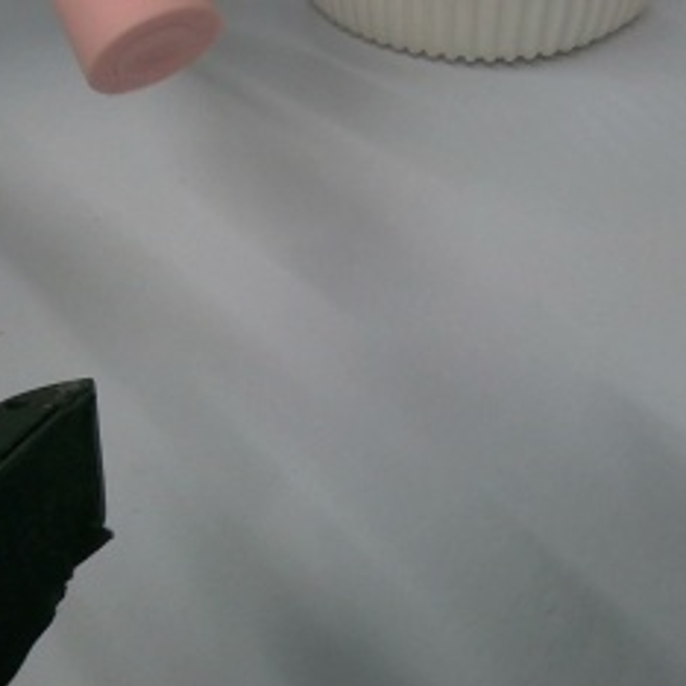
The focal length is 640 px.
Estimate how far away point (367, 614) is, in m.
0.118
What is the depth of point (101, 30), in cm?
12.9
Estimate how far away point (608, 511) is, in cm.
12.5
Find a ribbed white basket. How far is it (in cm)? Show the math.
Position in the image: (476, 30)
Edge pixels: (350, 30), (614, 30)
Span in the image = 614 - 350 = 264 px
Real span ≈ 9.7 cm
Depth = focal length × real span / span in the image = 640 × 9.7 / 264 = 23.5 cm
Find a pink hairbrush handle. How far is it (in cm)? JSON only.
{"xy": [136, 36], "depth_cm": 13.0}
